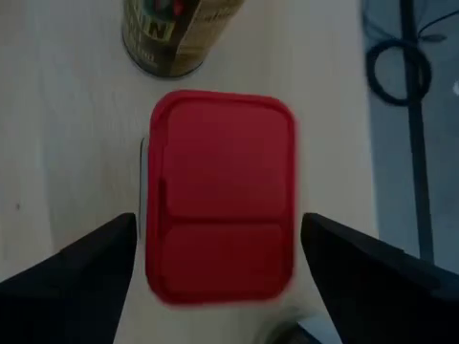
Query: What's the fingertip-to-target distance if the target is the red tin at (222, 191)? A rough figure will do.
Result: 2 centimeters
